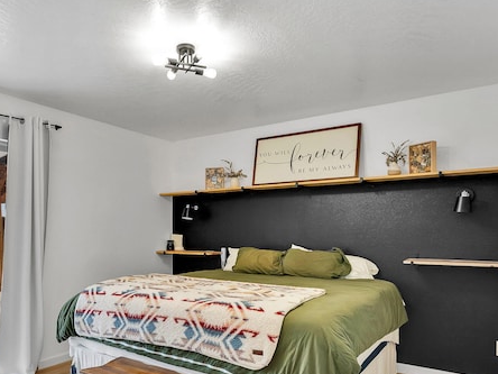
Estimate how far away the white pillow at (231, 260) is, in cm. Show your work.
Edge pixels: (233, 248), (228, 270)
Physical size: about 25.5 cm
Apparent size = sqrt((233 - 228)^2 + (270 - 248)^2) = 23 px
Focal length: about 390 px
Depth = focal length * physical size / apparent size = 390 * 25.5 / 23 = 432.4 cm
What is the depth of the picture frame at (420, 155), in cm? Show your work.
Edge pixels: (422, 142), (422, 174)
Physical size: about 26.4 cm
Apparent size = 174 - 142 = 32 px
Depth = focal length * physical size / apparent size = 390 * 26.4 / 32 = 321.8 cm
